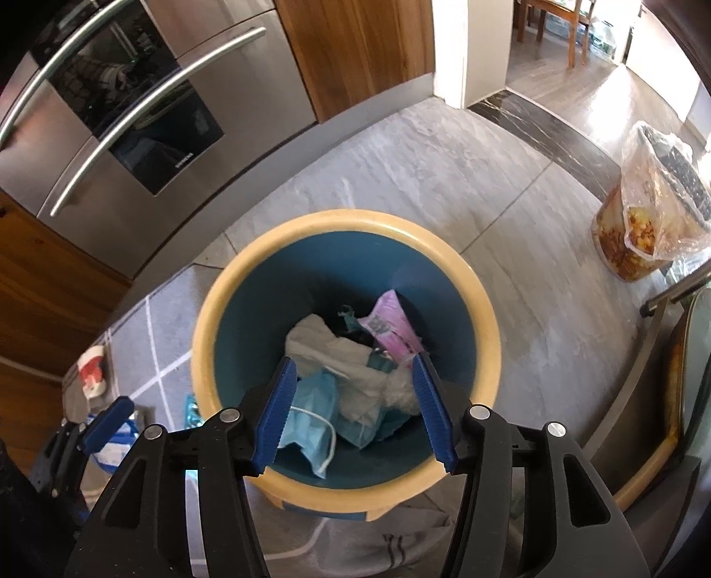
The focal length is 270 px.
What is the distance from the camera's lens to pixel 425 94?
26.45 inches

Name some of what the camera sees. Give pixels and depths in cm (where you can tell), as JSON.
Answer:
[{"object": "clear plastic bag", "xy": [400, 391]}, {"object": "bin", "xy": [485, 320], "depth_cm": 19.8}, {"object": "pink wrapper", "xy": [391, 329], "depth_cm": 30.7}, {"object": "mask", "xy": [311, 427], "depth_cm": 22.8}]

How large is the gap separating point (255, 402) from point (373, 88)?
74.7 centimetres

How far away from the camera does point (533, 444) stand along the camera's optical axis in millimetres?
64

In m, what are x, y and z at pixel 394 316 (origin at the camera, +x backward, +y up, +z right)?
(-0.311, -0.025, 0.044)

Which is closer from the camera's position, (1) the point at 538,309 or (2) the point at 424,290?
(2) the point at 424,290

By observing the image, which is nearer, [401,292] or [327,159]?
[401,292]

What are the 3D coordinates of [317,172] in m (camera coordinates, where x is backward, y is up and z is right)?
(-0.639, 0.308, -0.095)

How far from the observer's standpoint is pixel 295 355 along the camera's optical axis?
0.34 m

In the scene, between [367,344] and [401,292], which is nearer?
[401,292]

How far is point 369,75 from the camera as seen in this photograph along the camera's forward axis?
52.0 cm

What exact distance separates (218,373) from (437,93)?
93.5 centimetres

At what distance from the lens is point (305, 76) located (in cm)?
43.6

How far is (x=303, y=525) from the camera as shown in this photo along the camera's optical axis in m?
0.20

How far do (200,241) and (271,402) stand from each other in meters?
0.64

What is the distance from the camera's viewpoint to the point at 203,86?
324 mm

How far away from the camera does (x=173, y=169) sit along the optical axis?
1.357ft

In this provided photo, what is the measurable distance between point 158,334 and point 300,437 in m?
0.23
